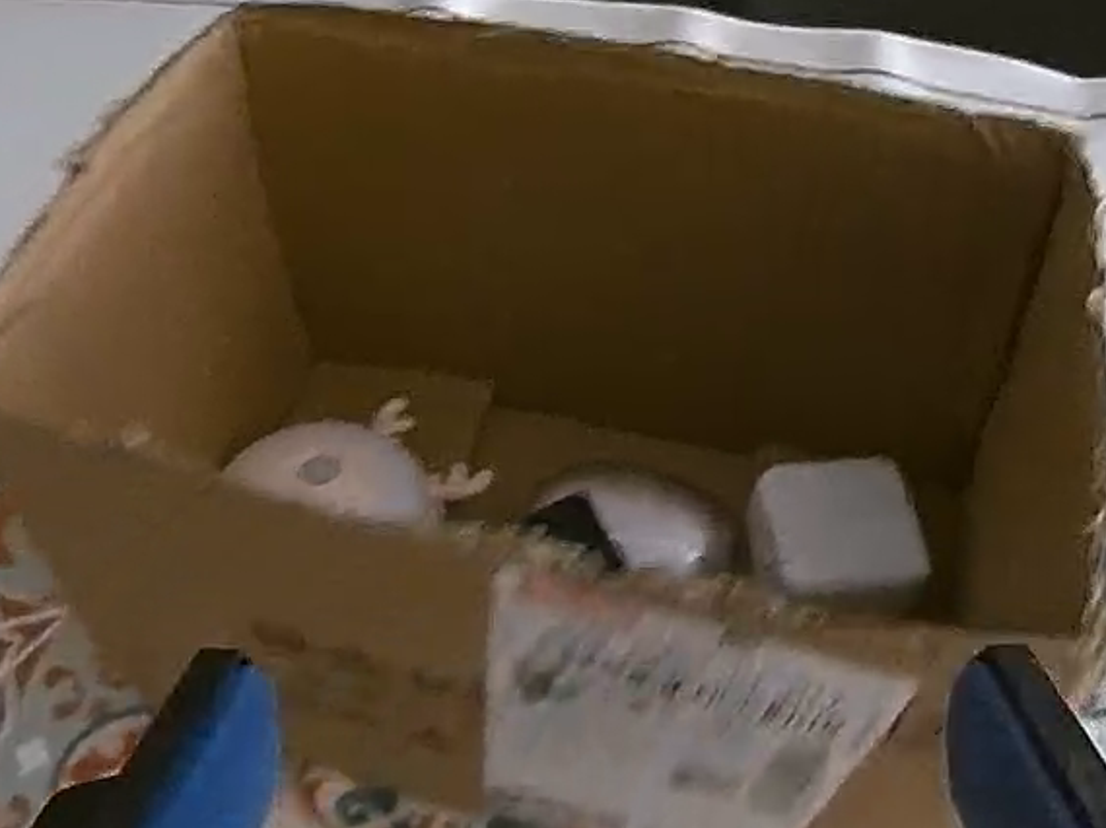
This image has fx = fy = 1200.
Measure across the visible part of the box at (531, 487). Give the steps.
True size ~ 19.9 cm
Opposite edges: (468, 805), (620, 45)
Size in the image = sqrt((620 - 468)**2 + (805 - 45)**2) = 775 px
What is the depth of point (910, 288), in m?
0.321
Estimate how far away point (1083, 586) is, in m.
0.197
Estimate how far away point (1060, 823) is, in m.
0.085
